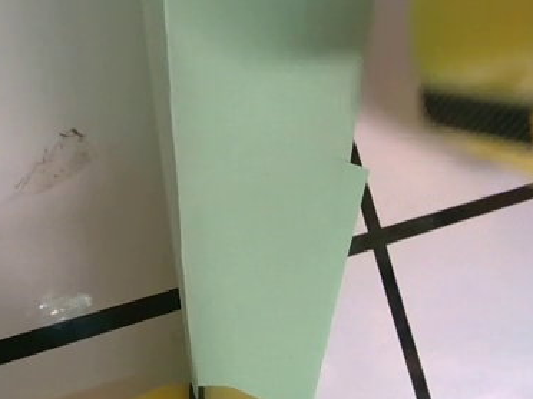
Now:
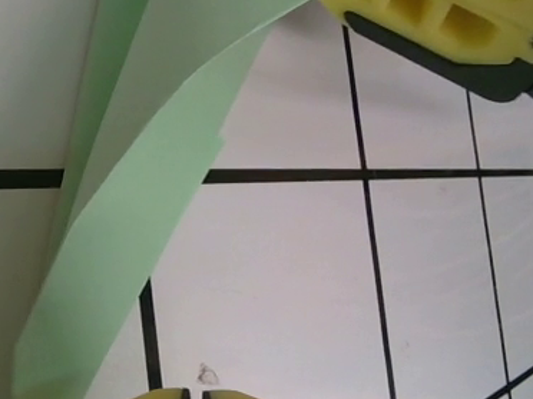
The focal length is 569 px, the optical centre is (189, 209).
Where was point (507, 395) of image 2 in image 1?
out of view
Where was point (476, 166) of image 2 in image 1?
out of view
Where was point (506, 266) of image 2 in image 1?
out of view
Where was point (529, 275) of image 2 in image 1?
out of view
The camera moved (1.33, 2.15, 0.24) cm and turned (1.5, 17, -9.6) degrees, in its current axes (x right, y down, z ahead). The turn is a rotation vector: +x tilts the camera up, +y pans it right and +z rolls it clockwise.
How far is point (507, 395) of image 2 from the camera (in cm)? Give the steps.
In image 1: out of view, so can't triangulate
Depth ≈ 25.9 cm
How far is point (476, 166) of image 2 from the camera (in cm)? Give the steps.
In image 1: out of view, so can't triangulate
Depth ≈ 26.4 cm
